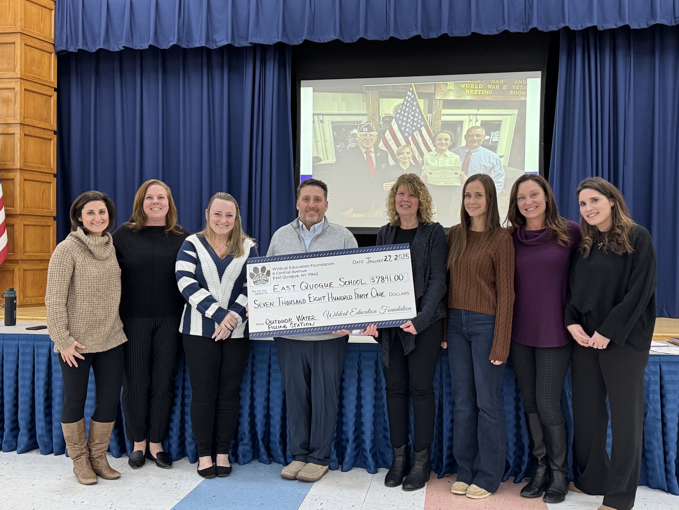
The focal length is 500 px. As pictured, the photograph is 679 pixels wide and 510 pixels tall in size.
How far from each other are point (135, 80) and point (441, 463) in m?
5.16

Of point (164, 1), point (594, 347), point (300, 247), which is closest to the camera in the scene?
point (594, 347)

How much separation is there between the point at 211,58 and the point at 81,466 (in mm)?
4415

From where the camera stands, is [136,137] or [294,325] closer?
[294,325]

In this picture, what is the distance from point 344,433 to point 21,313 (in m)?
3.50

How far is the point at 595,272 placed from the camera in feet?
6.41

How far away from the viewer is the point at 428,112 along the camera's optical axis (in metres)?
5.05

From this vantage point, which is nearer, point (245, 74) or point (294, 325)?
point (294, 325)

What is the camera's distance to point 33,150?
510 cm

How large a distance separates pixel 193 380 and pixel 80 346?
50 centimetres

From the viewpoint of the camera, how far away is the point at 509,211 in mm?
2215

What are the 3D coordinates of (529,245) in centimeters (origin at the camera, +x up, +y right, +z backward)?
(4, 80, -212)

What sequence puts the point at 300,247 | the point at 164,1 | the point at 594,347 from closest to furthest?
1. the point at 594,347
2. the point at 300,247
3. the point at 164,1

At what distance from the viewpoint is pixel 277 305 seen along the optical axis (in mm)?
2252

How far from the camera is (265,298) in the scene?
226 centimetres

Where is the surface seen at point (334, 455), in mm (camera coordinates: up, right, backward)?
(-976, -23, -2455)

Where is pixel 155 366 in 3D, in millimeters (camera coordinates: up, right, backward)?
(-534, -880, -2400)

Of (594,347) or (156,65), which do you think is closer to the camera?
(594,347)

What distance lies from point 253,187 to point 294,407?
341 centimetres

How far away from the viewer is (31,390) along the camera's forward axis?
2.62 m

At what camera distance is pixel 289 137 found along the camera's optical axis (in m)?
5.29

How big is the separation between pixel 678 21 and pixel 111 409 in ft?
17.2

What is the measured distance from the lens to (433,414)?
225 cm
